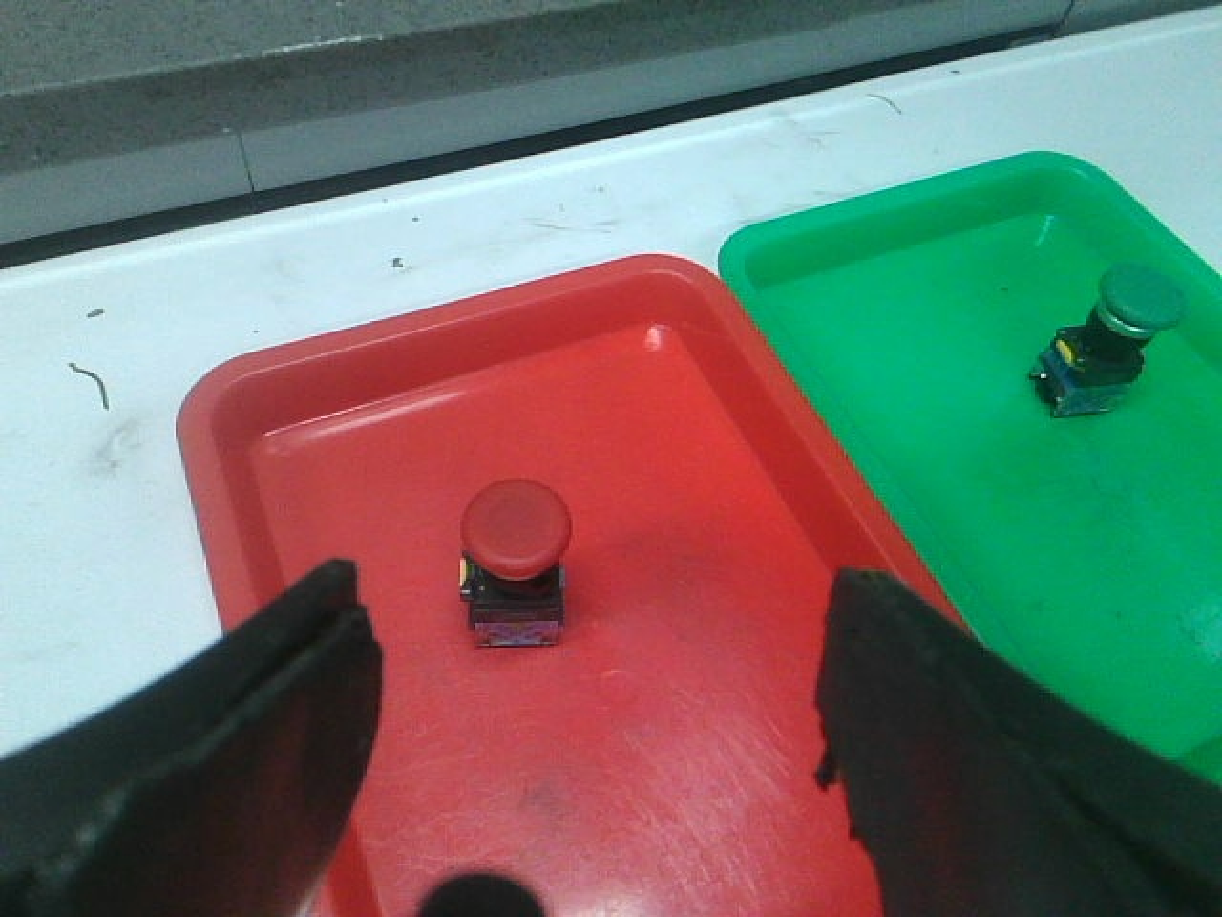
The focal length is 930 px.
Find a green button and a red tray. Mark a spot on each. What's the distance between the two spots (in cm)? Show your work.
Green button: pixel (1117, 339), depth ≈ 43.4 cm
Red tray: pixel (707, 767), depth ≈ 35.4 cm
Difference across the image ≈ 25.8 cm
Depth difference = 43.4 - 35.4 = 8.0 cm
Total distance = sqrt(difference across the image^2 + depth difference^2) = sqrt(25.8^2 + 8.0^2) = 27.0 cm
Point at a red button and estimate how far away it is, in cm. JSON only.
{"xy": [512, 558], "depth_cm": 31.6}
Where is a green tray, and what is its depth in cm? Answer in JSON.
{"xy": [993, 461], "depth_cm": 45.6}
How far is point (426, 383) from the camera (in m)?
0.449
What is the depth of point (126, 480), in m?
0.409
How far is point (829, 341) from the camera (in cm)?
49.5
